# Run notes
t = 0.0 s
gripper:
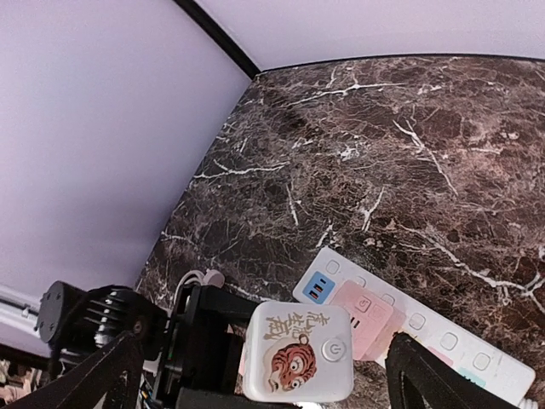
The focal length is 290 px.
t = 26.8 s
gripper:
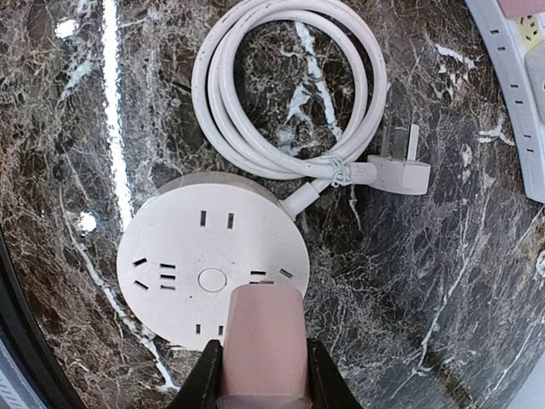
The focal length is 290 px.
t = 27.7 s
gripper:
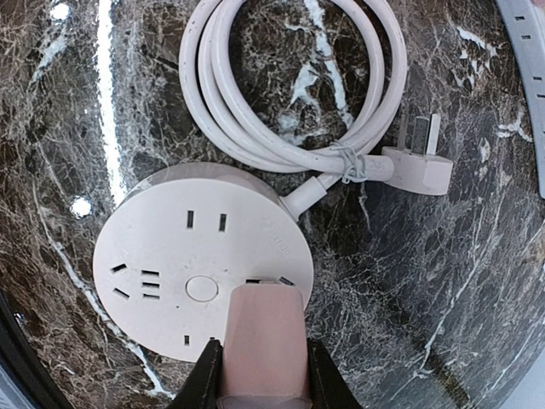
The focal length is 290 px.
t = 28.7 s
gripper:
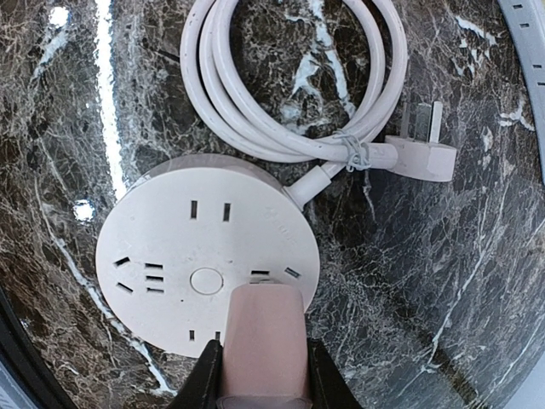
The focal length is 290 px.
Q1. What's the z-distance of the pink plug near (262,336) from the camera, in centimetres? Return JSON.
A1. {"result_cm": 7.9}

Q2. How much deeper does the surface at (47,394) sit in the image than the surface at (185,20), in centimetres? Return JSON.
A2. {"result_cm": 6.8}

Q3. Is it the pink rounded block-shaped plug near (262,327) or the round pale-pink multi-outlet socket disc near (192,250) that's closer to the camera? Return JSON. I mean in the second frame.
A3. {"result": "pink rounded block-shaped plug"}

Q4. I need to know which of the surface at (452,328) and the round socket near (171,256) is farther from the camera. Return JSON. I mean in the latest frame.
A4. {"result": "surface at (452,328)"}

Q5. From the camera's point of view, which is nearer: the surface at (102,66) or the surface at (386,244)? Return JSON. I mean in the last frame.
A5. {"result": "surface at (102,66)"}

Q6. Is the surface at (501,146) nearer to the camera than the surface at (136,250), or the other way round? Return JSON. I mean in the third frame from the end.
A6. {"result": "surface at (136,250)"}

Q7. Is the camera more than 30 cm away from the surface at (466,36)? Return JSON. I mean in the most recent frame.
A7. {"result": false}

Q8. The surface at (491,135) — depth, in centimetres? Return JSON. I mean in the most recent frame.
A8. {"result_cm": 14.8}

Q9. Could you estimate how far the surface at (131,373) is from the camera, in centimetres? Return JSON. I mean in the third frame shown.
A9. {"result_cm": 17.4}

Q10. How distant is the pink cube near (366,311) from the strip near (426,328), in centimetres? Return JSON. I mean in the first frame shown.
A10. {"result_cm": 7.8}

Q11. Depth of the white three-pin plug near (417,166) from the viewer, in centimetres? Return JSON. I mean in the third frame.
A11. {"result_cm": 11.1}

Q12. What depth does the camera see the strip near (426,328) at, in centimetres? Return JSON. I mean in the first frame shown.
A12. {"result_cm": 24.9}

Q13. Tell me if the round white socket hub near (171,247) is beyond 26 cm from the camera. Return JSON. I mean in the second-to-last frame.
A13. {"result": false}

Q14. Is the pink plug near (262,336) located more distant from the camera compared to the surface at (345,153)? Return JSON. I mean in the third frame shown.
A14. {"result": false}

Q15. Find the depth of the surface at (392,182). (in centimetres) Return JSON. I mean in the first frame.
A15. {"result_cm": 38.4}

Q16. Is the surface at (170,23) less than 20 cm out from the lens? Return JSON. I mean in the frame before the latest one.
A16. {"result": true}

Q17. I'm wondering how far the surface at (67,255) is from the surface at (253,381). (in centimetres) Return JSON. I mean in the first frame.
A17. {"result_cm": 64.1}

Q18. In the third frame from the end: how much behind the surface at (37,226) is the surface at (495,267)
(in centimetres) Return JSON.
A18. {"result_cm": 6.5}

